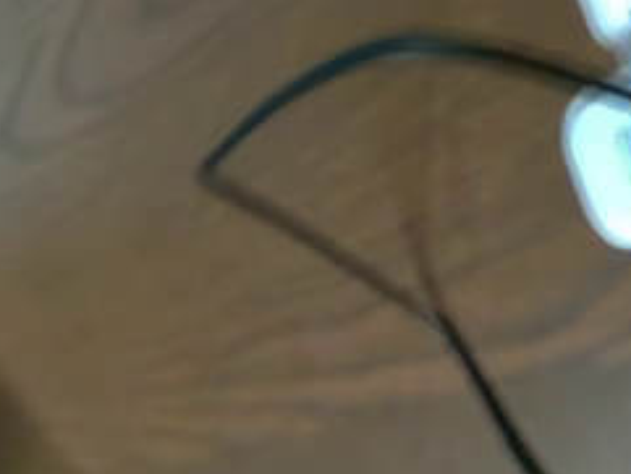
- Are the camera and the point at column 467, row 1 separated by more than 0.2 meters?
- Yes.
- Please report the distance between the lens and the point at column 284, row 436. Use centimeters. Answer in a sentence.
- The distance from the camera to the point at column 284, row 436 is 44.6 centimeters.
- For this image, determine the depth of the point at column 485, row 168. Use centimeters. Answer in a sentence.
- Along the camera's viewing axis, the point at column 485, row 168 is 34.2 centimeters out.
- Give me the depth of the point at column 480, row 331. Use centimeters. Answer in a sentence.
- Seen from the camera, the point at column 480, row 331 lies at a depth of 35.2 centimeters.
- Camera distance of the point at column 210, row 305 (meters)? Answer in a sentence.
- From the viewpoint of this photo, the point at column 210, row 305 is 0.475 meters away.
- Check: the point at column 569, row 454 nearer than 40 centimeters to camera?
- Yes.
